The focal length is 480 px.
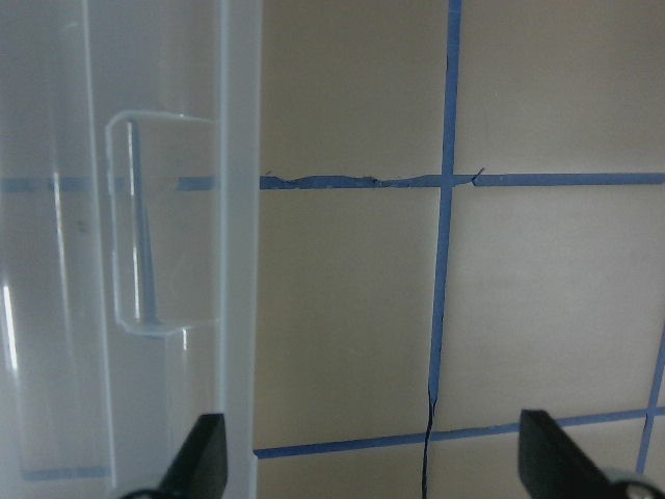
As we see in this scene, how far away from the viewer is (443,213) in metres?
0.393

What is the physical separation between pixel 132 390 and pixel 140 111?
217 millimetres

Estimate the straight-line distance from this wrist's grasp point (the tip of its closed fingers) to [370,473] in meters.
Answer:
0.320

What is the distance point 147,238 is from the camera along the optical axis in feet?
1.179

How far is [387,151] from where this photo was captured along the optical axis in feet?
1.224

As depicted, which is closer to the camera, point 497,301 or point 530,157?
point 530,157

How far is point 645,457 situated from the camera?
1.619ft

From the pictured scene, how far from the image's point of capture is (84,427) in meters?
0.386

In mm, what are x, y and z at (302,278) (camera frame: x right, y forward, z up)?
(-29, 387, -26)

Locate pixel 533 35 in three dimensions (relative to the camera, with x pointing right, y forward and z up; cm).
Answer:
(15.0, 37.0, 16.2)

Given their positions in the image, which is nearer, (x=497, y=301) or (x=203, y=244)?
(x=203, y=244)

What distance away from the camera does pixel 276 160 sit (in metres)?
0.362

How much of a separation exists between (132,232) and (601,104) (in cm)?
38.5

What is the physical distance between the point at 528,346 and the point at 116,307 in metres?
0.353

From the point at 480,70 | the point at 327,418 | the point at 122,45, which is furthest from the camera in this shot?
the point at 327,418

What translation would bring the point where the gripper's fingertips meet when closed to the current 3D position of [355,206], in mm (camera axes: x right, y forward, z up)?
(3, 220, 92)

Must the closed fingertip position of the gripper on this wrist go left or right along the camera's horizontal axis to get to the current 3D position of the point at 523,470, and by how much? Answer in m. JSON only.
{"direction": "right", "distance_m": 0.044}

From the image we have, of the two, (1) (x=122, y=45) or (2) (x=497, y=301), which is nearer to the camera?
(1) (x=122, y=45)

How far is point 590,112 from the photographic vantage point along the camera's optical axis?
0.393 metres

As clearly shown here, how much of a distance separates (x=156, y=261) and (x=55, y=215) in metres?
0.076

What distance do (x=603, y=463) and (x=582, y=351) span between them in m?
0.134

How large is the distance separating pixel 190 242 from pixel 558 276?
1.030 ft

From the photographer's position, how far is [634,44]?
0.384m

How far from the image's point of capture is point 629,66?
0.388m

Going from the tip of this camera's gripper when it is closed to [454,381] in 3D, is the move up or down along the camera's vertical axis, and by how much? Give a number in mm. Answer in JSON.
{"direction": "down", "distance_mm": 61}

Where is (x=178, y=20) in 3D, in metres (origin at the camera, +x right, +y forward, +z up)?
(-0.110, 0.328, 0.155)

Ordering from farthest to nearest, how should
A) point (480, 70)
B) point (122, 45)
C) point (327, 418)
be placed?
point (327, 418) → point (480, 70) → point (122, 45)
